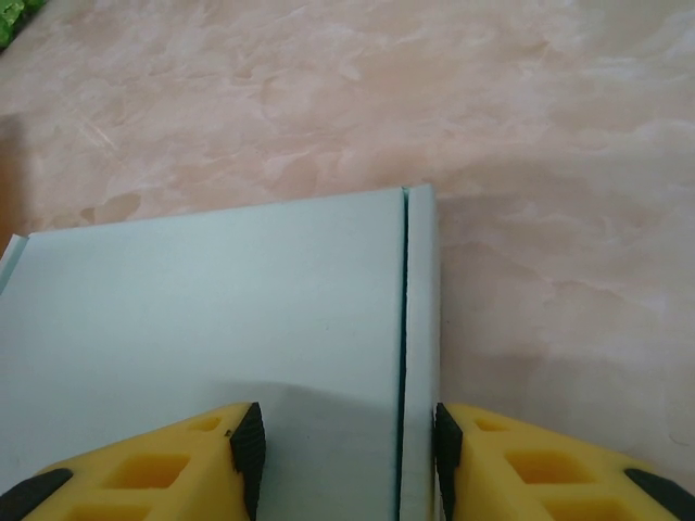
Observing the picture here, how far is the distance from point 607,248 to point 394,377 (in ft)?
0.29

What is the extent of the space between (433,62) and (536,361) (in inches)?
5.79

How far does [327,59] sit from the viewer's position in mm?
228

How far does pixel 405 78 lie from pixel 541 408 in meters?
0.16

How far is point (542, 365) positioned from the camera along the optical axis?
0.12m

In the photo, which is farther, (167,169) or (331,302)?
(167,169)

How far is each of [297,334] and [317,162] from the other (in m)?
0.11

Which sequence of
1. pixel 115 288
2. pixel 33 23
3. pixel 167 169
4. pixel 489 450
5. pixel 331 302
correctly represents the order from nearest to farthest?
pixel 489 450 → pixel 331 302 → pixel 115 288 → pixel 167 169 → pixel 33 23

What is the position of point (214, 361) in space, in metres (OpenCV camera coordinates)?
(-0.034, 0.024, 0.107)

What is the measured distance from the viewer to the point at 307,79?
0.736 ft

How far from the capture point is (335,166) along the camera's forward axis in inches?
7.37

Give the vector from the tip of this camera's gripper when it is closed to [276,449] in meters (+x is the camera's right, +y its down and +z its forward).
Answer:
(-0.016, 0.005, 0.000)

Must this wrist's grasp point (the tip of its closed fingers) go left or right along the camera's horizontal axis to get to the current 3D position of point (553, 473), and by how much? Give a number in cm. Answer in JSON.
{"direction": "right", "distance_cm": 3.3}

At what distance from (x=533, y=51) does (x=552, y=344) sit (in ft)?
0.44

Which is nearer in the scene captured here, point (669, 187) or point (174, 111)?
point (669, 187)

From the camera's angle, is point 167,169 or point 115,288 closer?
point 115,288

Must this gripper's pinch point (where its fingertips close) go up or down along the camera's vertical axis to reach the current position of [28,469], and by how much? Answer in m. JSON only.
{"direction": "down", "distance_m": 0.018}

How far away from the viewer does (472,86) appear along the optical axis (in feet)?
0.61

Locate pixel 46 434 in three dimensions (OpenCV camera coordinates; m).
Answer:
(-0.081, 0.045, 0.113)

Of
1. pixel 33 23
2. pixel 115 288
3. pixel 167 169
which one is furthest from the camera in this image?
pixel 33 23

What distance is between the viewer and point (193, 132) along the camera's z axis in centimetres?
23.2

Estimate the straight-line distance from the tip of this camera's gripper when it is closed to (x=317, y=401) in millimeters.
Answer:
9

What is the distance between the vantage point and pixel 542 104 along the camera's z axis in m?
0.17

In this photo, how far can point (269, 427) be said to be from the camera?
0.10m

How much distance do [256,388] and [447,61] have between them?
0.566ft

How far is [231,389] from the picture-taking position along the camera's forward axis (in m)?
0.10

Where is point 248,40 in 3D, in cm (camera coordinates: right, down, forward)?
(-6.2, -13.9, 26.3)
